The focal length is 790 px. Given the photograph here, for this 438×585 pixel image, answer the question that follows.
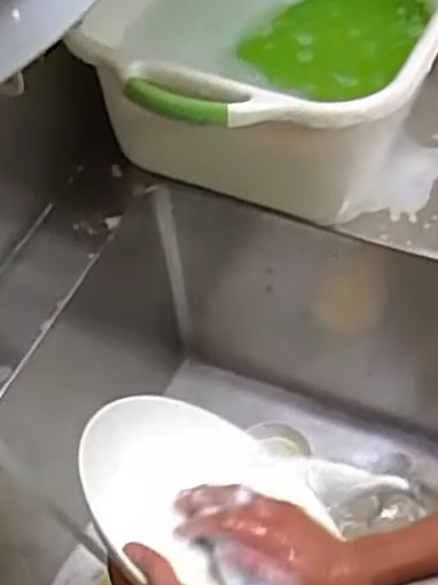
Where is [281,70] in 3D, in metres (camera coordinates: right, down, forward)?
(0.069, -0.241, 0.899)

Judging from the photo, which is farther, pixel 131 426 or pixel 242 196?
pixel 242 196

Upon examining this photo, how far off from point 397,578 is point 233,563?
126mm

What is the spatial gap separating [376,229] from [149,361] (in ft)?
1.554

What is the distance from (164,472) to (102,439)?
69 mm

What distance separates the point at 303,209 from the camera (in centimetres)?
87.0

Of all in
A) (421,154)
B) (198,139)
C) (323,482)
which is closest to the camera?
(323,482)

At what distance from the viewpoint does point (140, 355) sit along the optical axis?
3.942ft

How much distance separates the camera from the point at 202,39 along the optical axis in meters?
0.935

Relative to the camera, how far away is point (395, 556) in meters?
0.583

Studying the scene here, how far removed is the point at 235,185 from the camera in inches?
34.08

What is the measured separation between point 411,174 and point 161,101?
1.093 ft

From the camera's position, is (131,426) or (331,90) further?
(331,90)

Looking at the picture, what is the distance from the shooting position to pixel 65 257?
88.4 centimetres

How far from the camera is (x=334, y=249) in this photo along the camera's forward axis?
2.939 ft

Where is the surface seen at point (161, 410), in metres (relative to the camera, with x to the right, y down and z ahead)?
(-0.050, 0.102, 0.681)

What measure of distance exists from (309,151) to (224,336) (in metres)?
0.486

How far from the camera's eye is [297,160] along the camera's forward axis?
0.836m

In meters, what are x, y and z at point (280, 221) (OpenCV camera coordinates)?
(0.071, -0.080, 0.925)

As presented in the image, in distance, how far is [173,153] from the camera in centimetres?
87.4

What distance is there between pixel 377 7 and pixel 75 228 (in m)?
0.417

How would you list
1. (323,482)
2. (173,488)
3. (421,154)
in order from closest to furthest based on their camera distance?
(173,488)
(323,482)
(421,154)

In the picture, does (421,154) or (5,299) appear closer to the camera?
(5,299)
